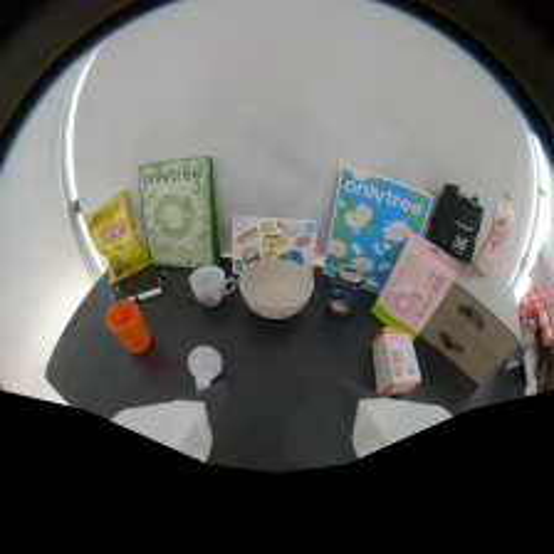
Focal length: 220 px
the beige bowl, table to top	7 cm
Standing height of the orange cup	9 cm
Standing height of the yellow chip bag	20 cm
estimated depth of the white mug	48 cm
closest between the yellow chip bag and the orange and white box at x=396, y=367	the orange and white box
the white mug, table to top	7 cm
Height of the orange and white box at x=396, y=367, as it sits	6 cm
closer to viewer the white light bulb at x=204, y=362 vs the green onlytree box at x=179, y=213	the white light bulb
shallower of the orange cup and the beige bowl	the orange cup
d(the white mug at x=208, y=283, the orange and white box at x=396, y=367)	42 cm
